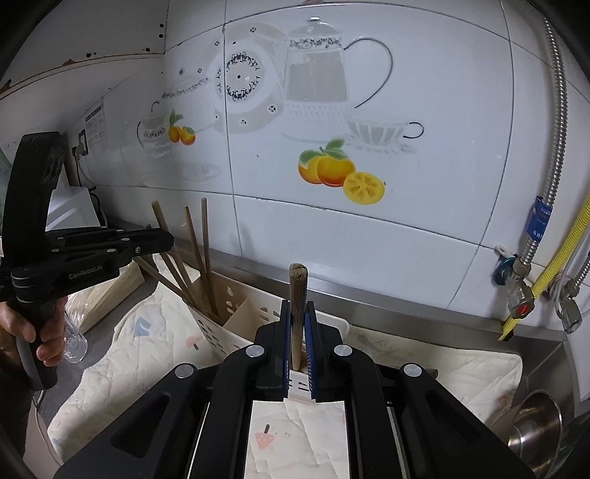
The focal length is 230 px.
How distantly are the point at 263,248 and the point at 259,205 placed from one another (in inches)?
2.77

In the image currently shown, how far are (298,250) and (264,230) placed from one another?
5.5 cm

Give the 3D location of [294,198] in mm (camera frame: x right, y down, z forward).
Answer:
(0, -64, 276)

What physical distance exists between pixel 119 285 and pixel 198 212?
292 millimetres

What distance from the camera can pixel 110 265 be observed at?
114mm

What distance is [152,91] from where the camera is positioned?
255 mm

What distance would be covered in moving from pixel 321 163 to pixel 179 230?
0.318 meters

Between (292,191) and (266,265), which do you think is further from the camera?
(266,265)

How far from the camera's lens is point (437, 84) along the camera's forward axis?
0.140 meters

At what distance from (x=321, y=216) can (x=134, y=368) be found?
15.86 inches

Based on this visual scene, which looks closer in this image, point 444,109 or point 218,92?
point 444,109

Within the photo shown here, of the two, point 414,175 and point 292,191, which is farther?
point 292,191

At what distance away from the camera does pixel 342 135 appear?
0.211 m

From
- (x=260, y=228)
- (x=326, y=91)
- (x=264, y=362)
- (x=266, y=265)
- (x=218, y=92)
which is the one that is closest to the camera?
(x=264, y=362)

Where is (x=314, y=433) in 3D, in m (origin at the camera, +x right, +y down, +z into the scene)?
(0.027, 0.247, 0.232)

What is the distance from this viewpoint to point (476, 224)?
0.636 feet

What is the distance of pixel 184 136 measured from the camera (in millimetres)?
285

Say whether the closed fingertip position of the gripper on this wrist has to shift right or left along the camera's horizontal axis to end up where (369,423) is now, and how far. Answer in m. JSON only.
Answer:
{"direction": "right", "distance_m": 0.019}

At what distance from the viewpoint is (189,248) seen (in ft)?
1.284

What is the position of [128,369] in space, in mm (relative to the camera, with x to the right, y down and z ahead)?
(-296, 211, 281)

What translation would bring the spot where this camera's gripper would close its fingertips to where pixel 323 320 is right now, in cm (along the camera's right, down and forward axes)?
(3.0, 3.9, 10.9)

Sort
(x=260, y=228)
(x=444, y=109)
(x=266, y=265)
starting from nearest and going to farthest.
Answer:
(x=444, y=109) < (x=260, y=228) < (x=266, y=265)

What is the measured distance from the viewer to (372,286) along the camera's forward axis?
30.0cm

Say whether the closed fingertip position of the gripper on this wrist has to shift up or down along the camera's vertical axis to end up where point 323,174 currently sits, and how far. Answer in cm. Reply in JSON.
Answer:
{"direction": "up", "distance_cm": 12.2}

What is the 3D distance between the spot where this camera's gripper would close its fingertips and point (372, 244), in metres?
0.172

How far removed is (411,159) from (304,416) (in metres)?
0.345

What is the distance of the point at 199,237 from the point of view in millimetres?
393
